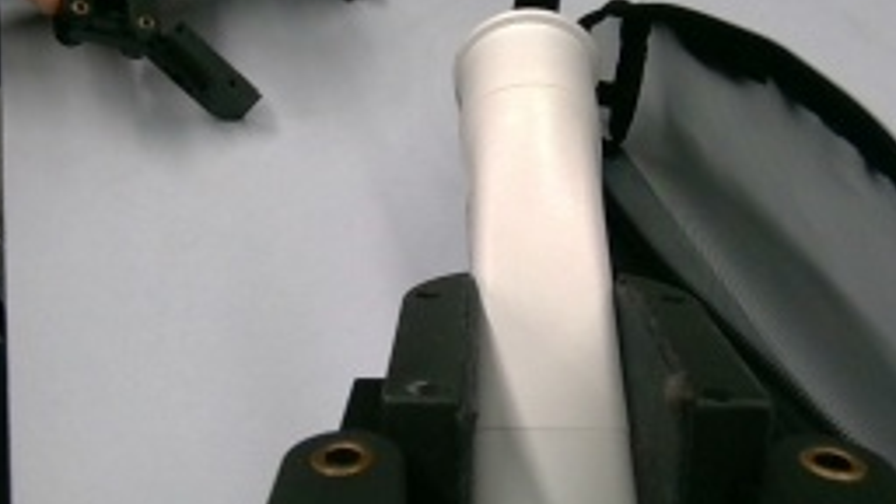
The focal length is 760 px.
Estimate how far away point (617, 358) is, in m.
0.094
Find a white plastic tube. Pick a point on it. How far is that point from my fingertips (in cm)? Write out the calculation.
Where the fingertips would meet: at (527, 323), depth ≈ 11.2 cm
White plastic tube: at (554, 474), depth ≈ 8.5 cm
Ahead = object depth − fingertip depth = 8.5 − 11.2 = -2.7 cm
Right of the fingertips ≈ 0.1 cm
Down from the fingertips ≈ 1.5 cm
Total distance = √(ahead² + right² + down²) = √((-2.7)² + 0.1² + 1.5²) = 3.1 cm
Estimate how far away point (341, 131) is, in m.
0.308
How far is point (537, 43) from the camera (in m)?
0.145
